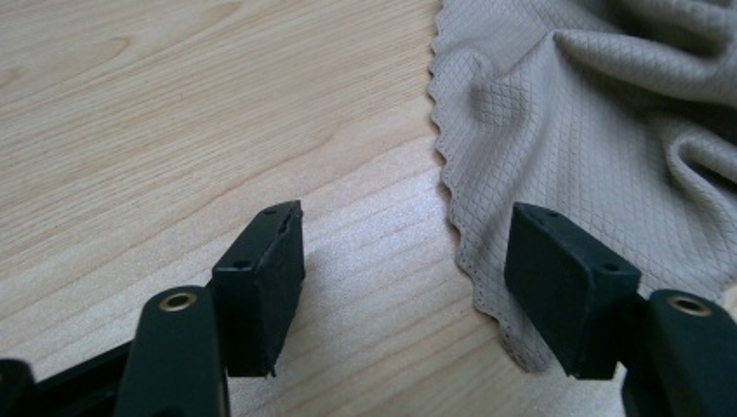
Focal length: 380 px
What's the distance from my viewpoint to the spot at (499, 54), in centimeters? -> The depth is 15.0 centimeters.
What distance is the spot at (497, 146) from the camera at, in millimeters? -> Maybe 110 millimeters.
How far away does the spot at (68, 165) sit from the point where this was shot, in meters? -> Around 0.127 meters.
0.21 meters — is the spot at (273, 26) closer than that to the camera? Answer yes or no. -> Yes.
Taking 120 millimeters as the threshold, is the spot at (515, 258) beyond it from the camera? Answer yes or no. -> No.
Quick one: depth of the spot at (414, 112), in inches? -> Close to 5.5 inches.
